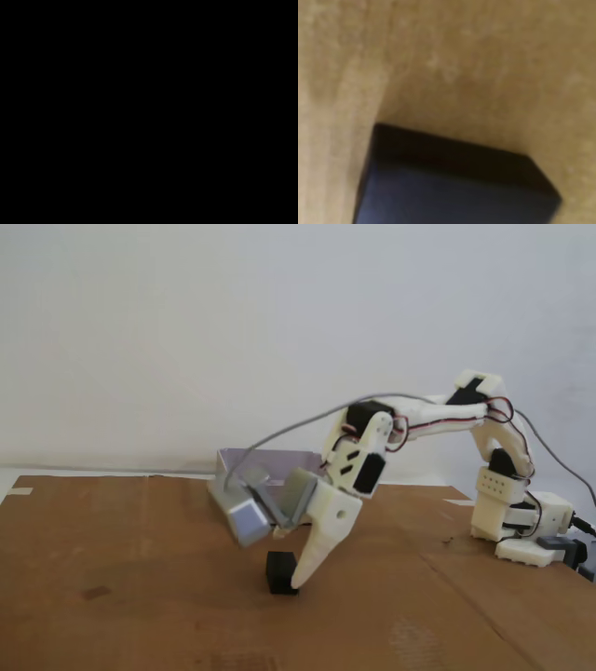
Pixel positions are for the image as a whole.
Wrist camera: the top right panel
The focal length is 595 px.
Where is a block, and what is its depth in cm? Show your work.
Position in the image: (451, 204)
Endpoints: (361, 180), (548, 223)
Size in the image = sqrt((548 - 361)^2 + (223 - 180)^2) = 192 px
True size ≈ 3.5 cm
Distance = focal length * true size / size in the image = 595 * 3.5 / 192 = 10.8 cm
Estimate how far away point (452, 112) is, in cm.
11.3
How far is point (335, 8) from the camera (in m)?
0.098
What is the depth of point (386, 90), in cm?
10.9
